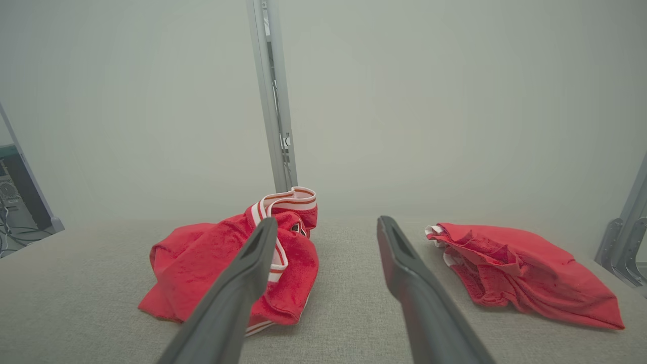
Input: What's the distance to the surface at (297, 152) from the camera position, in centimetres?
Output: Around 77 cm.
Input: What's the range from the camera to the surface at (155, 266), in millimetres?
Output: Around 277 mm.
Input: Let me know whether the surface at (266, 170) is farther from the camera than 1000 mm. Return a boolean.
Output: False
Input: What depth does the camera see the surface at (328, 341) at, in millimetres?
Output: Around 236 mm.
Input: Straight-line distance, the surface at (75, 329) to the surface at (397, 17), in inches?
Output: Around 32 in.
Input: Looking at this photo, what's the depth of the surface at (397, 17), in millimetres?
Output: Around 606 mm.
